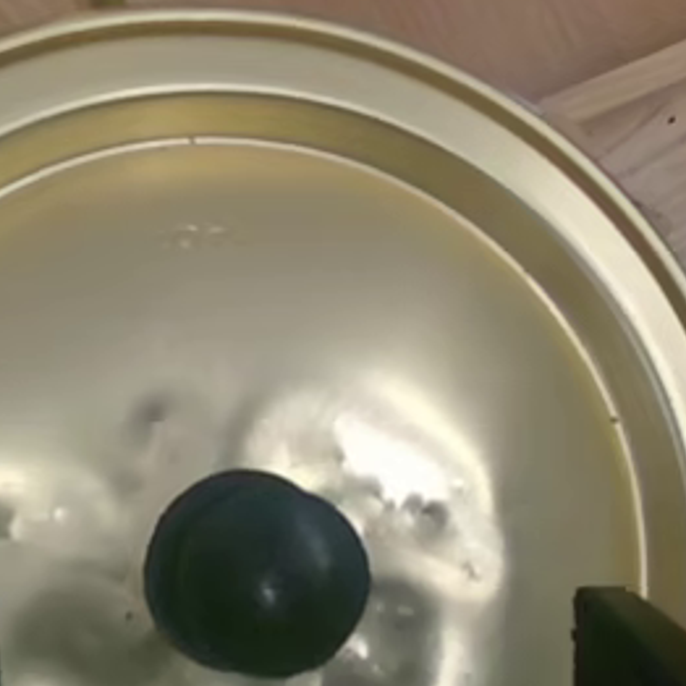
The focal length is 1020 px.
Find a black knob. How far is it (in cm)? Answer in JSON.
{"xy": [257, 574], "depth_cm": 12.2}
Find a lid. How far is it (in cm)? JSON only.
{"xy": [195, 328], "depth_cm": 15.5}
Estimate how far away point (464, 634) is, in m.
0.155
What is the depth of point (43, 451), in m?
0.145
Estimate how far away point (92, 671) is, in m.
0.139
